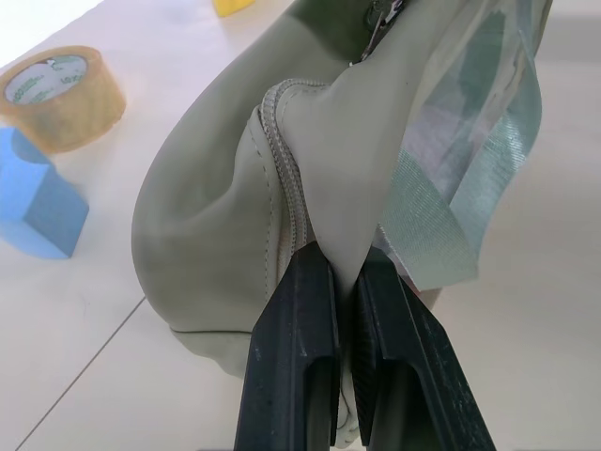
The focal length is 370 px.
Checking the spot at pixel (x=49, y=400) against the spot at pixel (x=198, y=156), the one with less depth is the spot at pixel (x=198, y=156).
The distance between the lens and the spot at pixel (x=234, y=100) is 0.104 metres.
Looking through the camera, the spot at pixel (x=321, y=76) is about 0.114 metres away.
The distance between the lens and the spot at pixel (x=208, y=323) is 0.120 metres.
Along the camera's viewing axis, the spot at pixel (x=425, y=56) is 0.093 metres out.
The spot at pixel (x=181, y=153) lies at roughly 0.099 metres from the camera.
From the spot at pixel (x=321, y=76) to the spot at pixel (x=425, y=56) it is 0.033 metres.
